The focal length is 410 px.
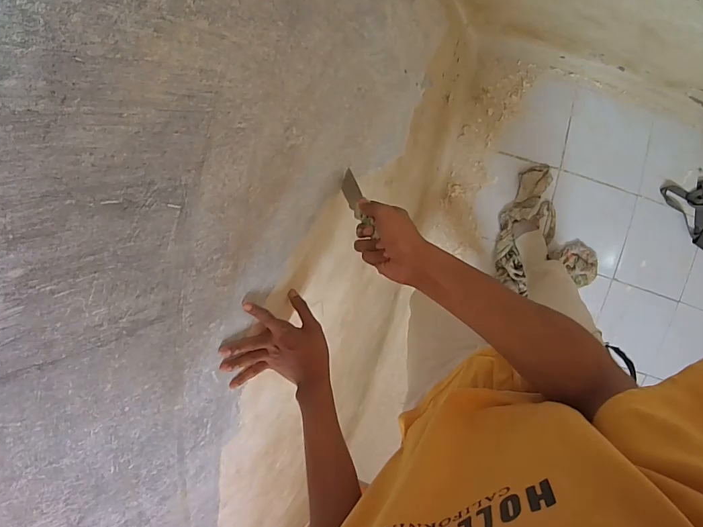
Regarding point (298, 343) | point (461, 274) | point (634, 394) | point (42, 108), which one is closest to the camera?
point (42, 108)

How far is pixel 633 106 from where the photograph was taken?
1082mm

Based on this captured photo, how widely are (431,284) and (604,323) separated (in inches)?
46.37

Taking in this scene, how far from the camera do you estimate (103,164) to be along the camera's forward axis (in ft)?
0.800

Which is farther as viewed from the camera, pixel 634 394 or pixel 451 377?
pixel 451 377

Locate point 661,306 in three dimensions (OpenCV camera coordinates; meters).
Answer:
(1.125, 0.164, 1.179)

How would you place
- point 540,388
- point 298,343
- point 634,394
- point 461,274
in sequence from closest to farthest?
point 634,394 < point 540,388 < point 461,274 < point 298,343

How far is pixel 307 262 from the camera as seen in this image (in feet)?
2.039

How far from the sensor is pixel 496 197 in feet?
4.400

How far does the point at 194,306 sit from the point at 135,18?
0.282 m

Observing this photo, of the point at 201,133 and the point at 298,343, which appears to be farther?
the point at 298,343

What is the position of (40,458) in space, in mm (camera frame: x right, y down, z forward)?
(-262, 172, 250)

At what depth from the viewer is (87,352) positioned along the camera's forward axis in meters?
0.283

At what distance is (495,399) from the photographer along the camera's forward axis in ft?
1.453

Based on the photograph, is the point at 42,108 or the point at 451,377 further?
the point at 451,377

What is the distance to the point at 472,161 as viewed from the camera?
4.479 feet

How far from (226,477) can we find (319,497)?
0.784 ft

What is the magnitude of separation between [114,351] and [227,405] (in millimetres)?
265

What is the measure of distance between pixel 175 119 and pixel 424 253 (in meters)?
0.309

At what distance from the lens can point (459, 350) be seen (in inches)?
29.06

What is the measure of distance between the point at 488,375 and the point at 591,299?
1.030m

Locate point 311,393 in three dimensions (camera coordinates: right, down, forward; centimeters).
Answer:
(-5.3, 18.0, 55.0)

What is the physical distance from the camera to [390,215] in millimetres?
510
